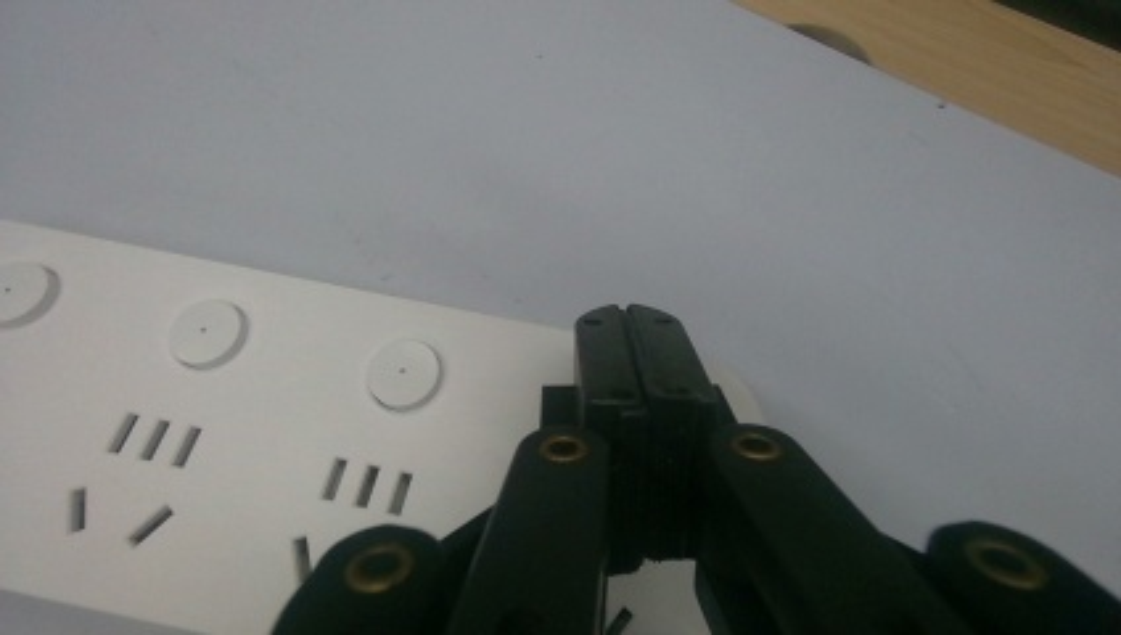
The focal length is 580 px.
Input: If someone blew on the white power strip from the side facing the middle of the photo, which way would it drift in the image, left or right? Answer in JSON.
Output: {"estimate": "left"}
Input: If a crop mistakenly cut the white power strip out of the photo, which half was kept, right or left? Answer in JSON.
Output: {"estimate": "right"}
